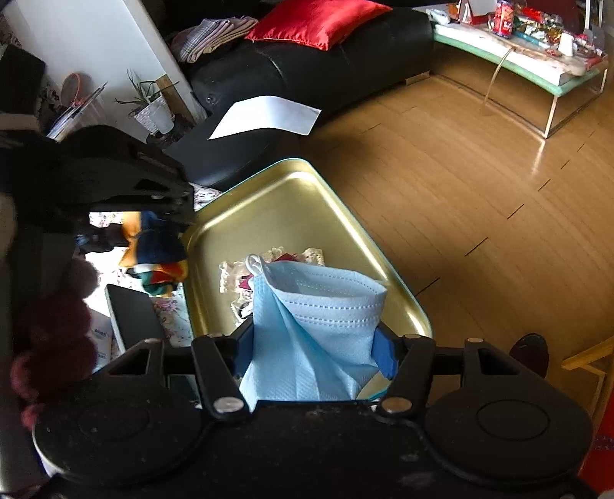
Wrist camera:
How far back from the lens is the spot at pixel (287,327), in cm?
about 11.4 cm

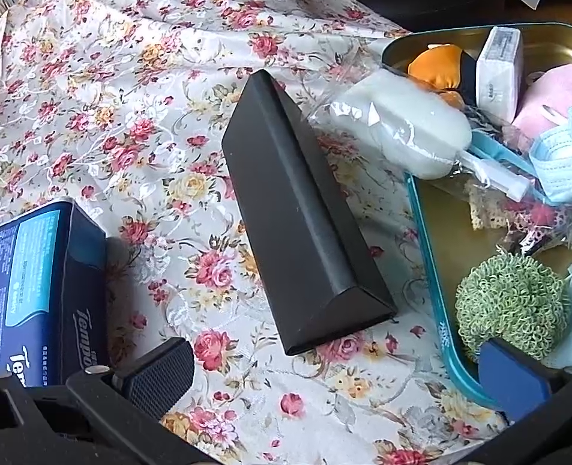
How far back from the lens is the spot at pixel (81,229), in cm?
about 27.0 cm

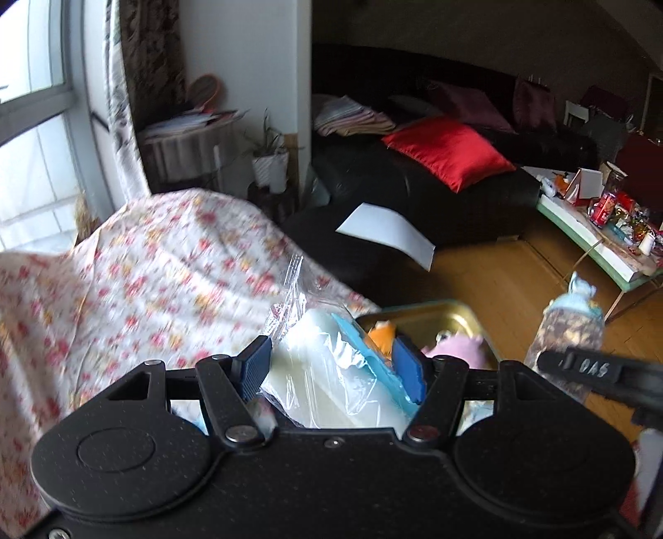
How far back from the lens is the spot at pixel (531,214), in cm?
about 119.2 cm

